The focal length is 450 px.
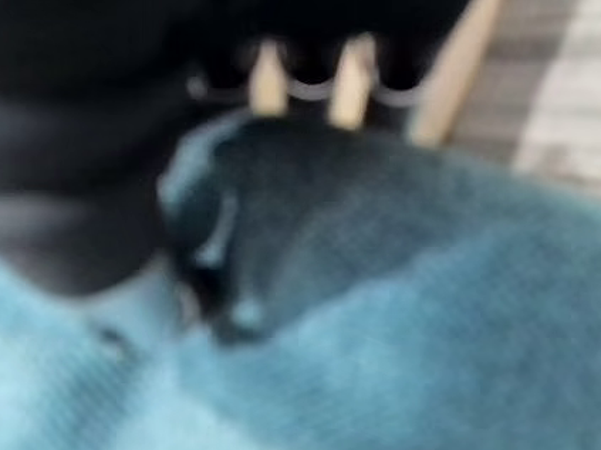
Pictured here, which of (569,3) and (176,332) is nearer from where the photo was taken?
(176,332)

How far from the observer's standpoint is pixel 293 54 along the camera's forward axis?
0.112 m

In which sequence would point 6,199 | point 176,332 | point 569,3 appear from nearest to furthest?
point 6,199 → point 176,332 → point 569,3

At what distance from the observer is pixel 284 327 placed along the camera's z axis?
0.118m

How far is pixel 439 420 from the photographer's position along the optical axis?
111 mm

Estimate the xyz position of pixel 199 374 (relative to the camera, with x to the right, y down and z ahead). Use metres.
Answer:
(-0.027, 0.040, 0.118)

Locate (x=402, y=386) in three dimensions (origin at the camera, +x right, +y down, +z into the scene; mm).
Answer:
(25, 40, 112)

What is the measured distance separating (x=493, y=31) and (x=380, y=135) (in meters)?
0.450

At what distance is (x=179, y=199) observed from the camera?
0.123 m

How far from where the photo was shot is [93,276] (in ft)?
0.254

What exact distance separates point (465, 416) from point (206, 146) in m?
0.099

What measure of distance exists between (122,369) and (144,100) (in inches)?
3.25

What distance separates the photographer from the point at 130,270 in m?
0.081

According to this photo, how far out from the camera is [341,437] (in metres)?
0.110

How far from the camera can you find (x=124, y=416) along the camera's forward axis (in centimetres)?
11.3

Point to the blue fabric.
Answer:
(441, 354)

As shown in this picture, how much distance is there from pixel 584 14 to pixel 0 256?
1.732ft

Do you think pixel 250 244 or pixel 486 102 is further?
pixel 486 102
